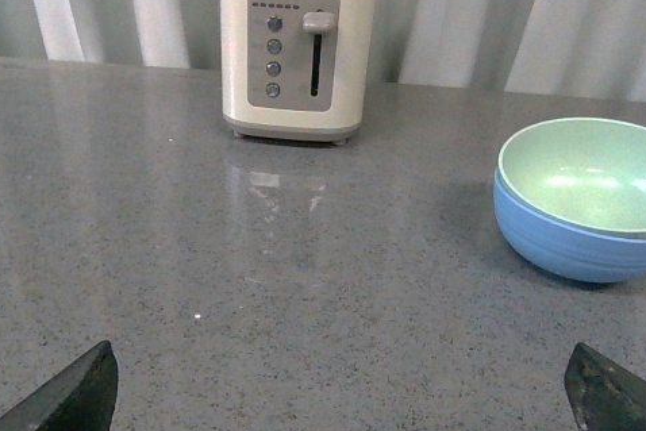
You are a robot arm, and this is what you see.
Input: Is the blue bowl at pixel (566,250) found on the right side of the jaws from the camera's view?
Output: Yes
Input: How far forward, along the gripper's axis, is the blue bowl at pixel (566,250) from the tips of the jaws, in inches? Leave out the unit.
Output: 9.1
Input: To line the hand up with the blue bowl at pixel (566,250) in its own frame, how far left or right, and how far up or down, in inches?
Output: right by 7.0 and down by 4.3
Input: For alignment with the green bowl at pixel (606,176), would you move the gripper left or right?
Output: right
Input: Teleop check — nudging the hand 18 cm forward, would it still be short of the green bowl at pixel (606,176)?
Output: Yes
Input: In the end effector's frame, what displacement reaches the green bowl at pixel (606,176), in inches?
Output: right by 9.8, down by 3.7 and forward by 12.7
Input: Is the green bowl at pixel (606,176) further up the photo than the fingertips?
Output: Yes
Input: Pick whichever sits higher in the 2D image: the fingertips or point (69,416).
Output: The fingertips
